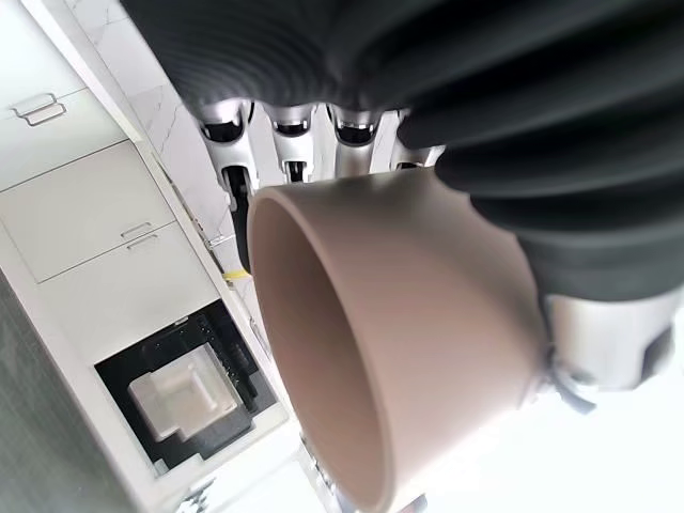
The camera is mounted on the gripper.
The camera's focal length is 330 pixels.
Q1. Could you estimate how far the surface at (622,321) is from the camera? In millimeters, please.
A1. 61

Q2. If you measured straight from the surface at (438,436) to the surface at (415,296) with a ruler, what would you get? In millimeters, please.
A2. 31

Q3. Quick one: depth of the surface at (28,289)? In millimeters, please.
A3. 1391

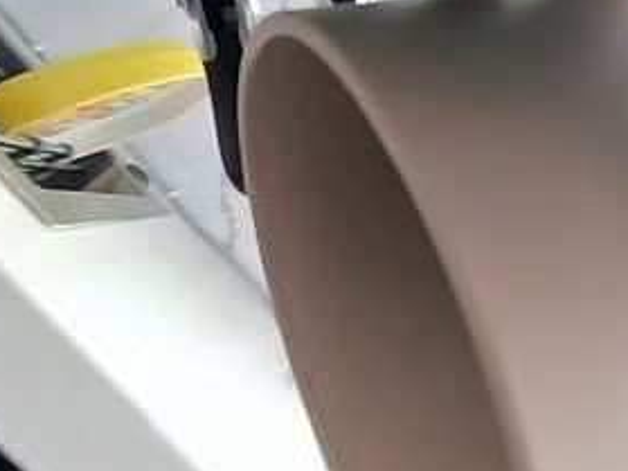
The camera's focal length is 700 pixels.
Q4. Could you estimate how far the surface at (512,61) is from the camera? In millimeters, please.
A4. 88

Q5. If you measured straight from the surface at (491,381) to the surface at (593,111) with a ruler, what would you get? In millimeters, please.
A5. 36

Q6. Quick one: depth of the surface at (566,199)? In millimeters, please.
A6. 78

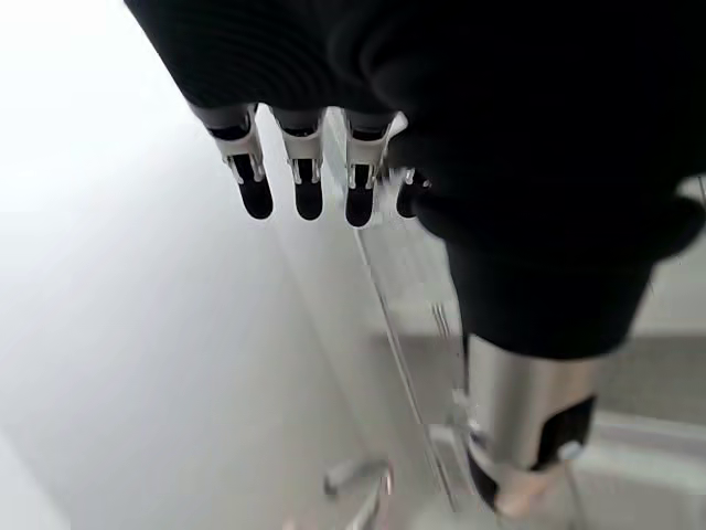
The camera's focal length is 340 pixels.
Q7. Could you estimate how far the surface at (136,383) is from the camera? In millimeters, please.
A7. 863

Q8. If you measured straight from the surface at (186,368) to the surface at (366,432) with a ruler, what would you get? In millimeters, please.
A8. 642

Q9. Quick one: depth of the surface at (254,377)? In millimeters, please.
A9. 1022

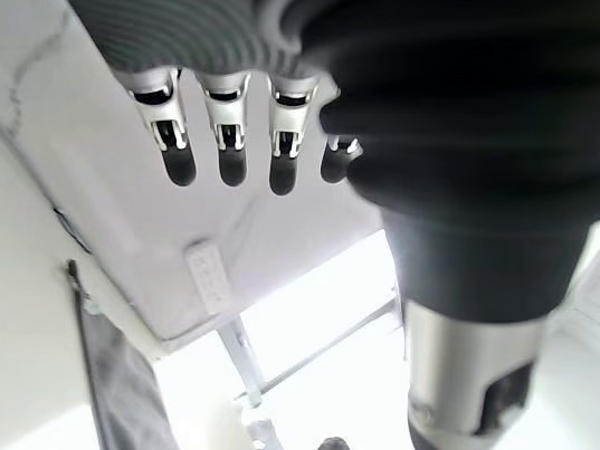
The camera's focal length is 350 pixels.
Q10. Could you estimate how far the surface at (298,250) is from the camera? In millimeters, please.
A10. 971

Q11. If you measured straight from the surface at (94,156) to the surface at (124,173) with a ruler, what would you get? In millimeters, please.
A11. 54

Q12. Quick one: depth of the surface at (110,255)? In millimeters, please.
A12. 662

